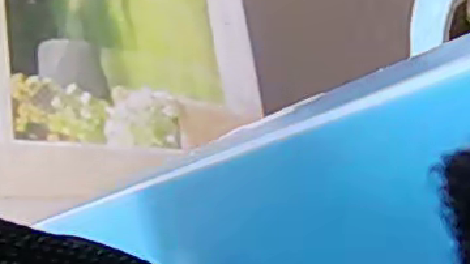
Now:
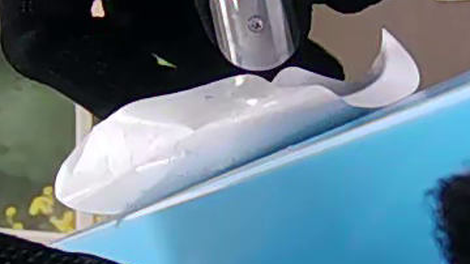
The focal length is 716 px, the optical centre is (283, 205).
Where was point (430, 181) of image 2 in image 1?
moved
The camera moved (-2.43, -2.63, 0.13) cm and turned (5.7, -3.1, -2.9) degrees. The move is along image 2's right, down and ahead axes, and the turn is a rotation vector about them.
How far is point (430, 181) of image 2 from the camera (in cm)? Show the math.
In image 1: it moved, so can't triangulate
Depth: about 6.8 cm
